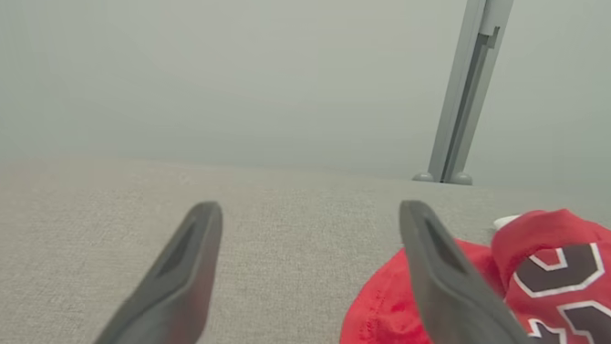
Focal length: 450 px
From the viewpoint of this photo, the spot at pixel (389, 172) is 82 centimeters away.
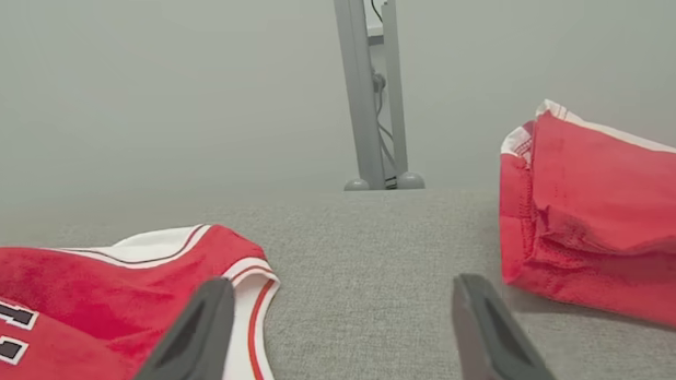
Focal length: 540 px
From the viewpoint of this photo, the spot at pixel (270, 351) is 27 centimeters away.
